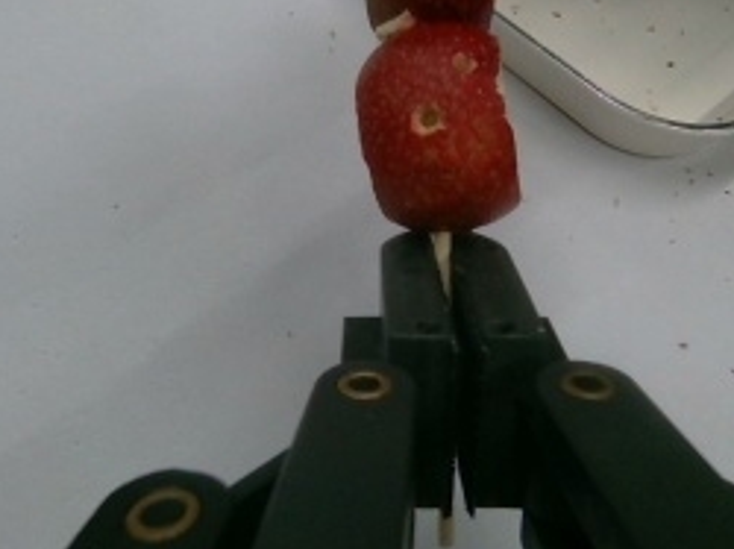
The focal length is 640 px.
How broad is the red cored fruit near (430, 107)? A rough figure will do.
approx. 2 centimetres
